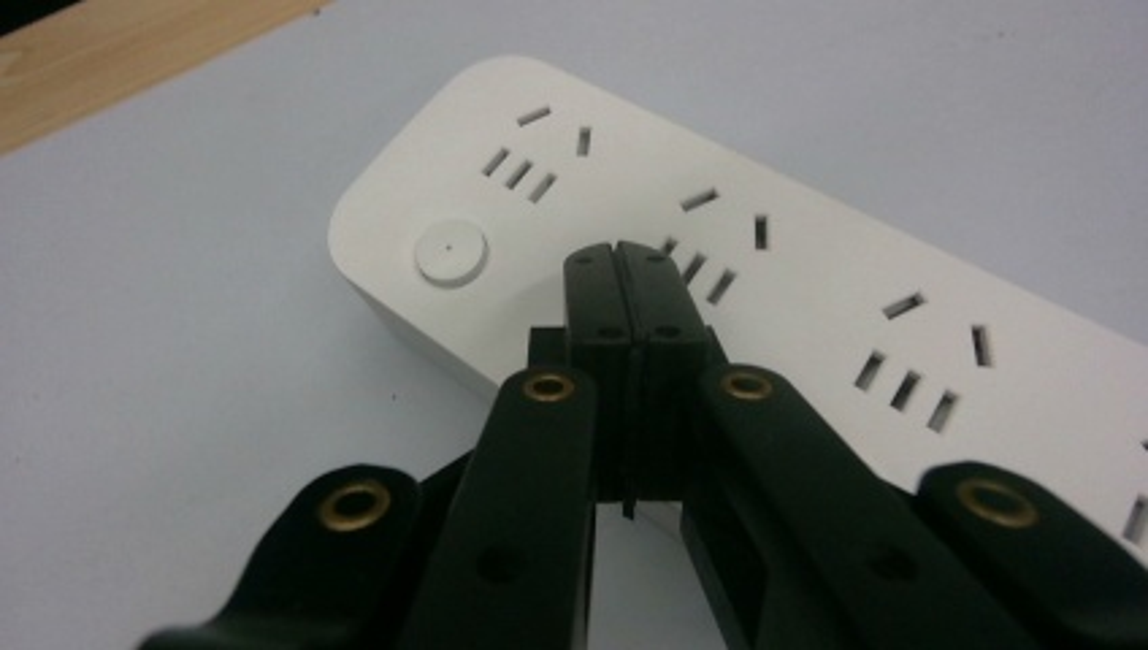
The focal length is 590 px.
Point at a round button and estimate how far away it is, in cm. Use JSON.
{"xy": [453, 242], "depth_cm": 11.8}
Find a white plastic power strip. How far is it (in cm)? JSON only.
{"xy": [951, 372], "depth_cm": 9.9}
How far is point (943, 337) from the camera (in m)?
0.101
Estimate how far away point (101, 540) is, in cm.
13.6
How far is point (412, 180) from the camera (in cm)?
12.7
